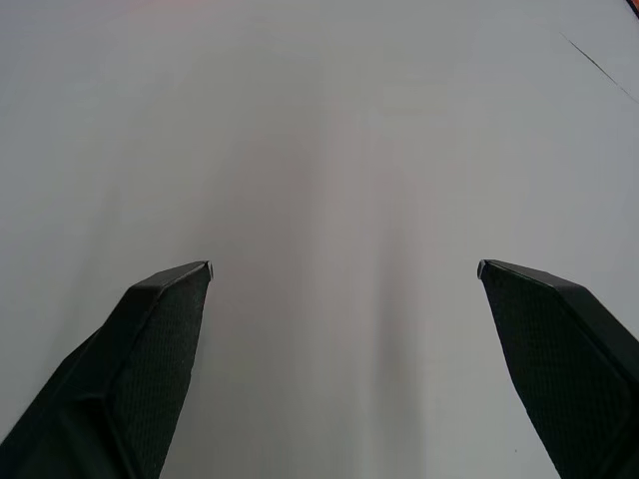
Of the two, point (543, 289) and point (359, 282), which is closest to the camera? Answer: Point (543, 289)
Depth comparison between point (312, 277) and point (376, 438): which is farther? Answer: Point (312, 277)
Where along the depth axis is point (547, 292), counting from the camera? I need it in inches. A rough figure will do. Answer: 3 inches
